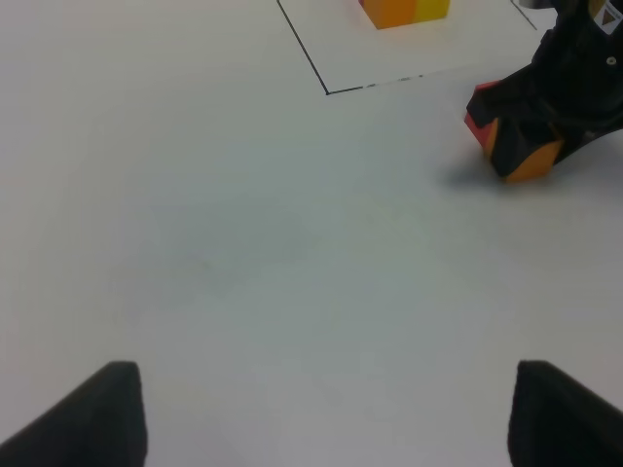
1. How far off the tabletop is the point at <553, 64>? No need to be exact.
about 117 mm
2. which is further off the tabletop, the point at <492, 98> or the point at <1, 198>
the point at <492, 98>
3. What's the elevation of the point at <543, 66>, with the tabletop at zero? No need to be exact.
about 111 mm
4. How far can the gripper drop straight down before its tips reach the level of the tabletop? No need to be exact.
about 231 mm
